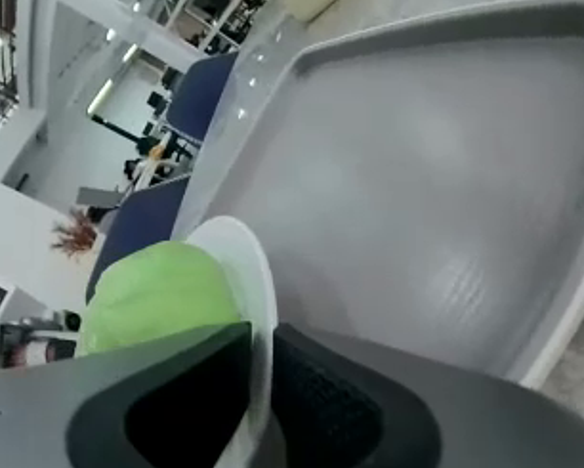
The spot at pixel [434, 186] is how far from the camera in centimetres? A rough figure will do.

12 cm

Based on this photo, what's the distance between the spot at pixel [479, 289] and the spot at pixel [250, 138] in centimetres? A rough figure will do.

22 cm

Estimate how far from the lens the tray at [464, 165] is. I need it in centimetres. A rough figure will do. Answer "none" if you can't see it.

11 cm

